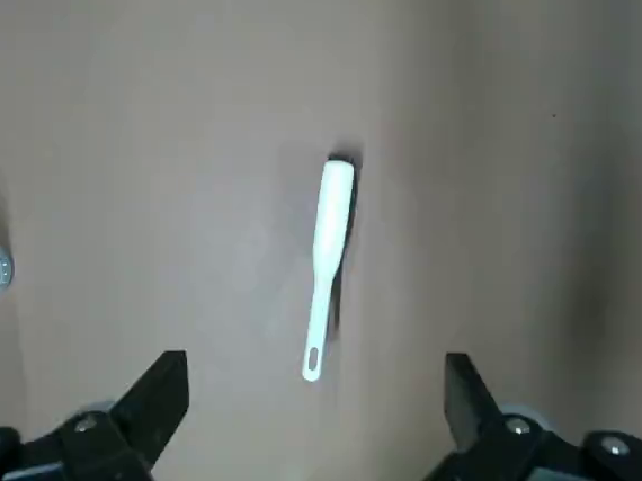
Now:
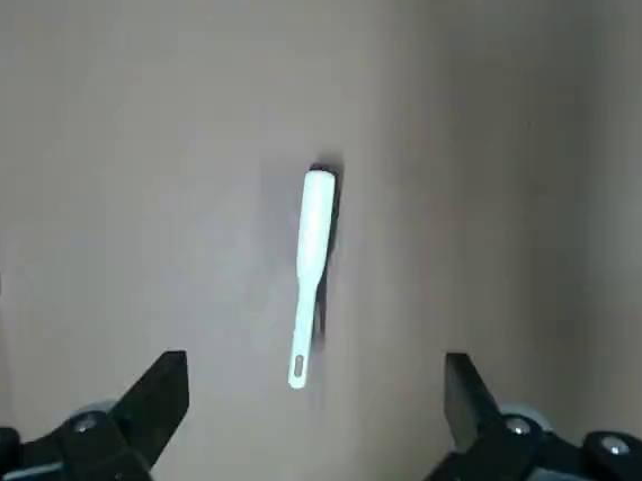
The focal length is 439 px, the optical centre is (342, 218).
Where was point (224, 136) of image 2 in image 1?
[240, 124]
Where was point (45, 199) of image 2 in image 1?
[58, 186]
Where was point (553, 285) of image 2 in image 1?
[574, 282]
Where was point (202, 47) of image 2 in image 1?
[218, 32]
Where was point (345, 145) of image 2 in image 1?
[363, 135]
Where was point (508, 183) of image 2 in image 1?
[531, 176]
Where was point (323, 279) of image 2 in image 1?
[339, 271]
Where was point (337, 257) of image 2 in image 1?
[353, 248]
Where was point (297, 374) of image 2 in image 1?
[311, 367]
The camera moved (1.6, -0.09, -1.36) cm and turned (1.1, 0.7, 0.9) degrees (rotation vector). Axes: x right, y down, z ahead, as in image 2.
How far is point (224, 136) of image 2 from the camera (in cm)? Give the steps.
Match in image 1: (240, 124)
Lens distortion: small
With the camera's turn undone = (240, 124) rotated by (-1.1, -0.7, -0.9) degrees = (233, 134)
Disparity in x = 233 - 224 = 9 px, too small to triangulate
Depth by eye ≈ 59.9 cm
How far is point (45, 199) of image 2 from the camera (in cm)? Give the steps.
Match in image 1: (58, 186)
Lens distortion: small
With the camera's turn undone = (58, 186) rotated by (-1.1, -0.7, -0.9) degrees = (50, 199)
Disparity in x = 50 - 45 = 5 px, too small to triangulate
Depth by eye ≈ 60.9 cm
